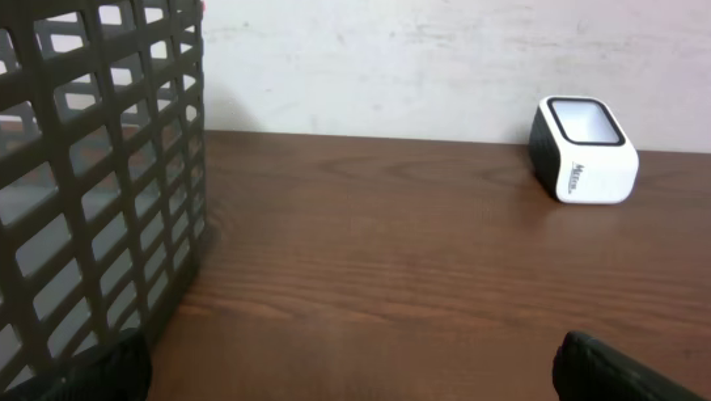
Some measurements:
Operator: What depth does the camera see the point at (507,70) at in centimeters?
Robot: 56.5 cm
Operator: Is the point at (351,72) farther from the camera than the point at (376,336)? Return a boolean.
Robot: true
Operator: Give me the range from the camera to the point at (650,98). Report lengths in centimeters.
Robot: 58.0 cm
Operator: From where the camera is, is the point at (368,237) the more distant one compared to the point at (356,37)? Return a boolean.
Robot: false
